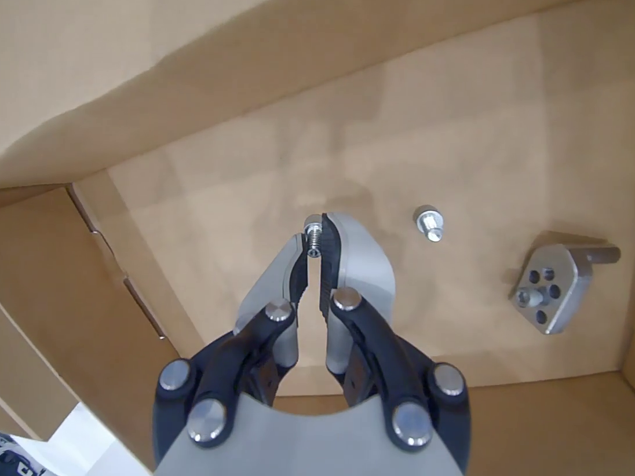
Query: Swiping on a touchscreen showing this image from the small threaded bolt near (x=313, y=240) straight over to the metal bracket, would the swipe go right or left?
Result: right
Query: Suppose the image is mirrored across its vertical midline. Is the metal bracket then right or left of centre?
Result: left
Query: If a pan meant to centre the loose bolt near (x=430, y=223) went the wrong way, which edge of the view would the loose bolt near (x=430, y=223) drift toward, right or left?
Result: right
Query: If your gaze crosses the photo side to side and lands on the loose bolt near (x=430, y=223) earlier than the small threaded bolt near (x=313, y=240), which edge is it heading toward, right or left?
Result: left
